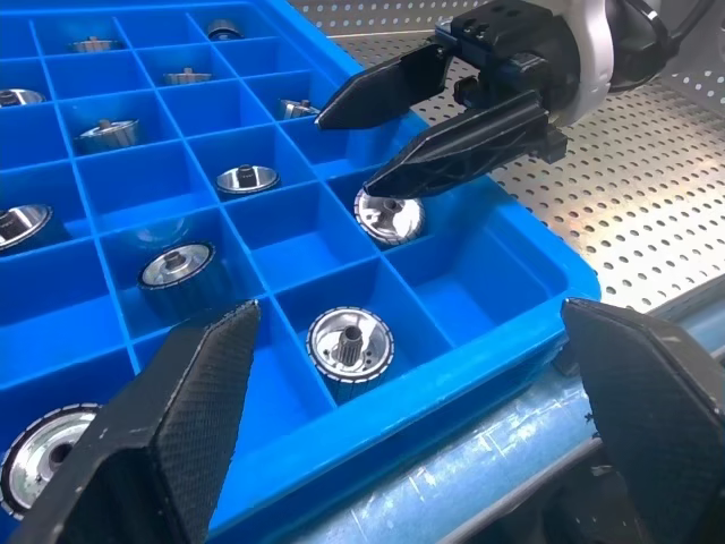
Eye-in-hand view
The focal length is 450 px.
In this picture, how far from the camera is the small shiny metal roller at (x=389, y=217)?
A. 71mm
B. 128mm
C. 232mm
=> C
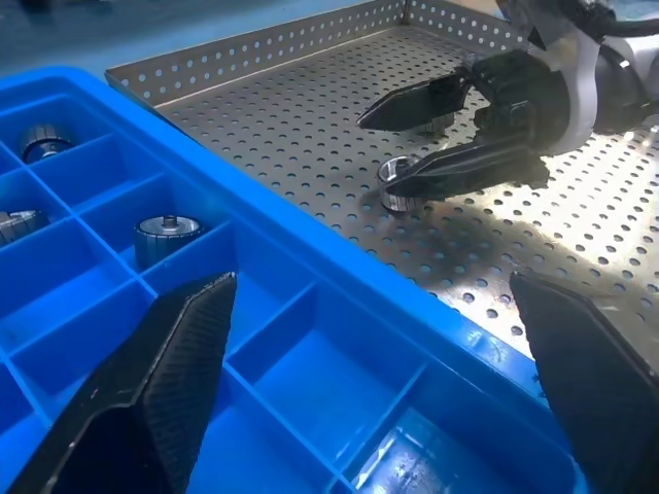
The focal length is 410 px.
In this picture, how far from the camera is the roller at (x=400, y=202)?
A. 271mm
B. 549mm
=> A
